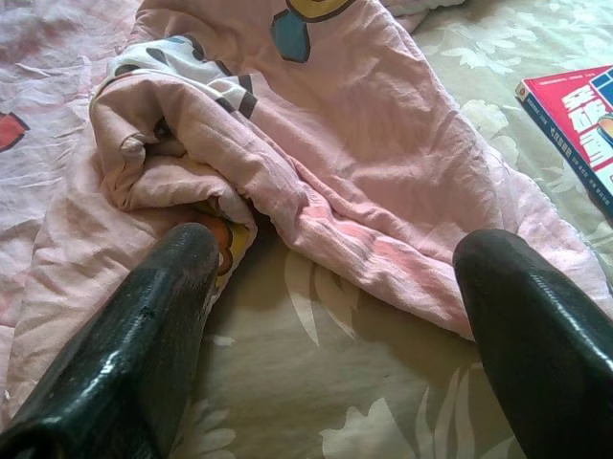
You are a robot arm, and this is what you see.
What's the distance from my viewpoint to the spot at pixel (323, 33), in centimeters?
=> 24.1 centimeters
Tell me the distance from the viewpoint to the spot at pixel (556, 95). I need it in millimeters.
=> 265 millimeters
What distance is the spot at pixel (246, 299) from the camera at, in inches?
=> 8.0 inches
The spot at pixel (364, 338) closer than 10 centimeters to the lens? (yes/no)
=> no
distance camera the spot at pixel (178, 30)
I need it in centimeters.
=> 29.3 centimeters
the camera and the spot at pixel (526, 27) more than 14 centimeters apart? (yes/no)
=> yes
